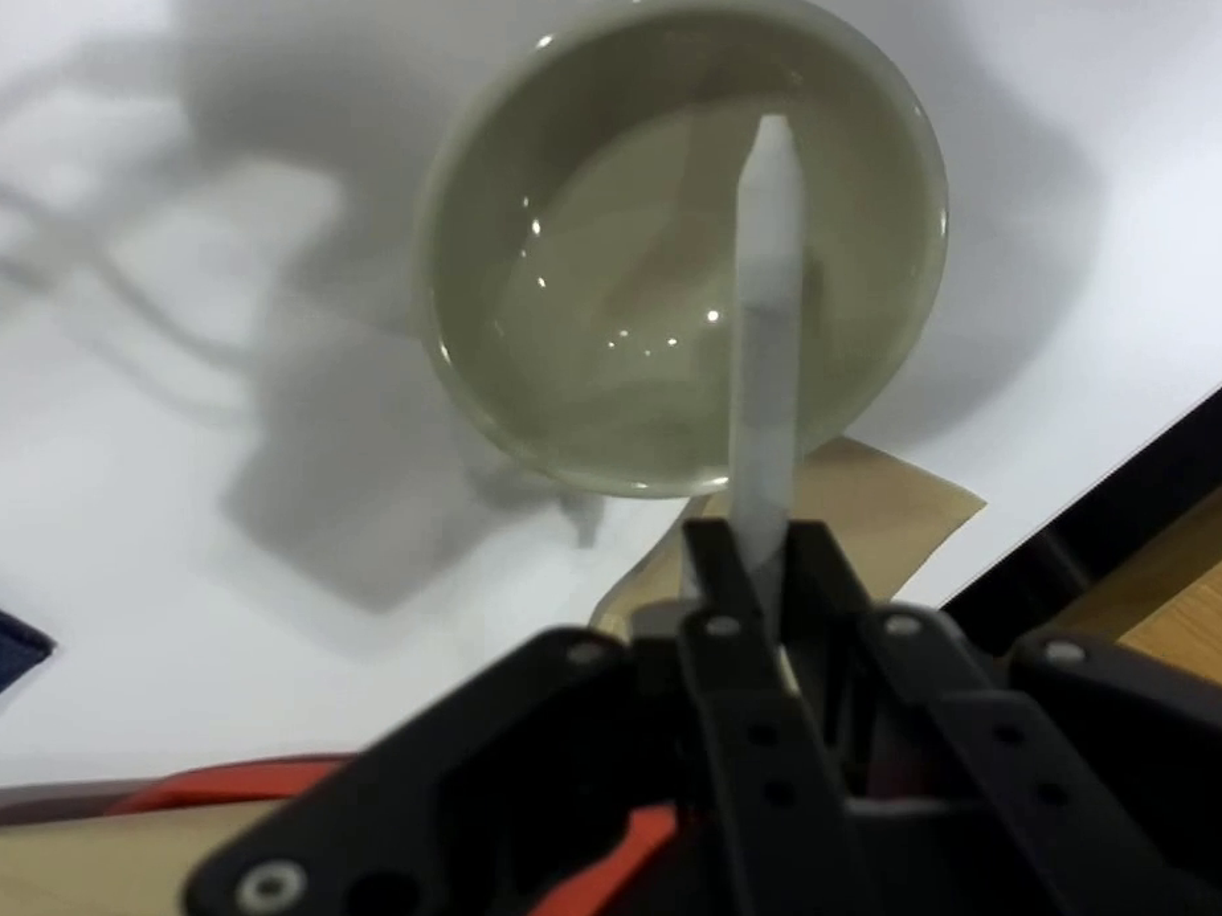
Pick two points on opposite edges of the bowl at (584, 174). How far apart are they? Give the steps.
Real size ≈ 12.8 cm
Edge pixels: (416, 248), (944, 248)
Apparent size = 944 − 416 = 528 px
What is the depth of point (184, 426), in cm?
31.1
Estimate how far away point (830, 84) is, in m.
0.224
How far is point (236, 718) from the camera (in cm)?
38.7
